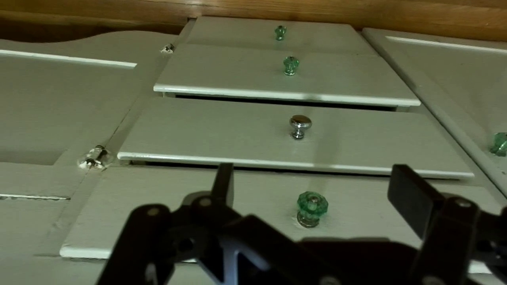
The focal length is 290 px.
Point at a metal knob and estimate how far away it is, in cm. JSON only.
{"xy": [300, 121], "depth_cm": 38.9}
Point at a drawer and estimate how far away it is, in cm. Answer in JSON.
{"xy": [189, 131], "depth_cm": 39.7}
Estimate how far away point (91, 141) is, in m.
0.389
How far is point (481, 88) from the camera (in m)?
0.594
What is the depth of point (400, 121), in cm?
45.6
